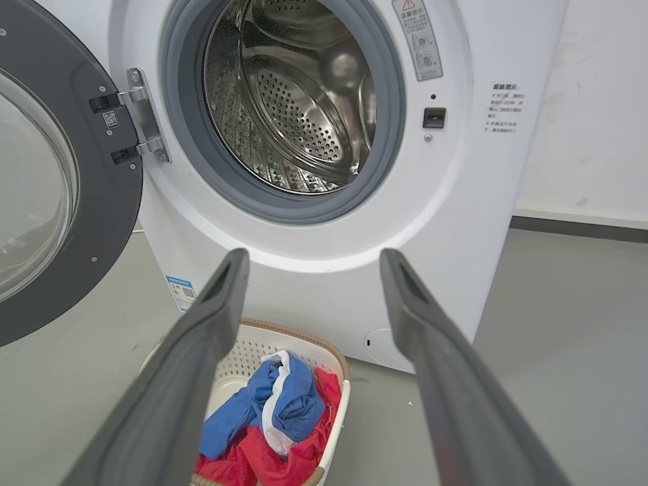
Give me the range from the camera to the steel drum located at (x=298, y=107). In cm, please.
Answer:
79.0 centimeters or so.
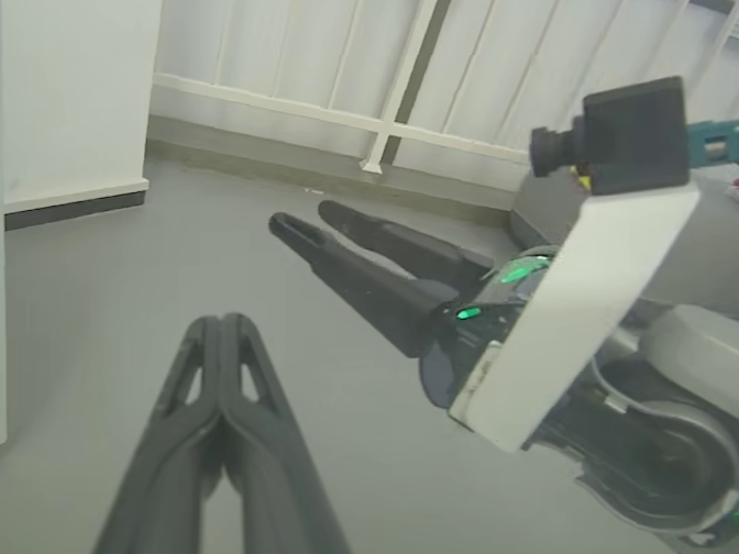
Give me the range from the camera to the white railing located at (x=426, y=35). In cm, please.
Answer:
189.0 centimeters or so.
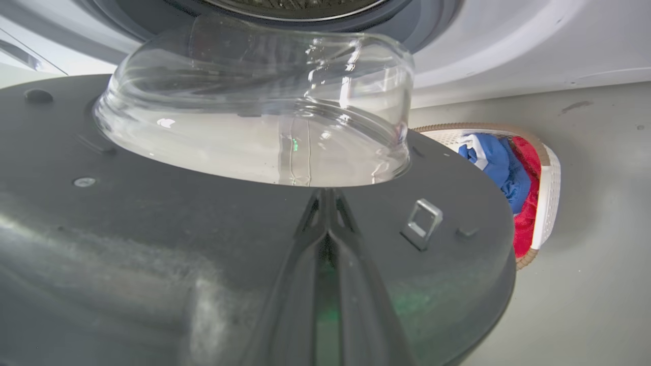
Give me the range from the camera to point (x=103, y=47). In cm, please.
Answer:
28.1 centimeters or so.
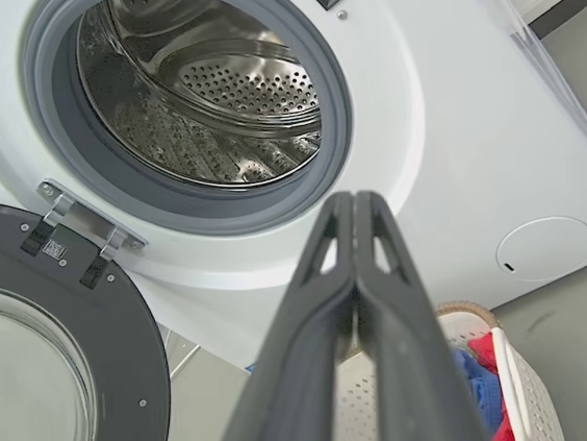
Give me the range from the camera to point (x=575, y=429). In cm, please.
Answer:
55.0 centimeters or so.
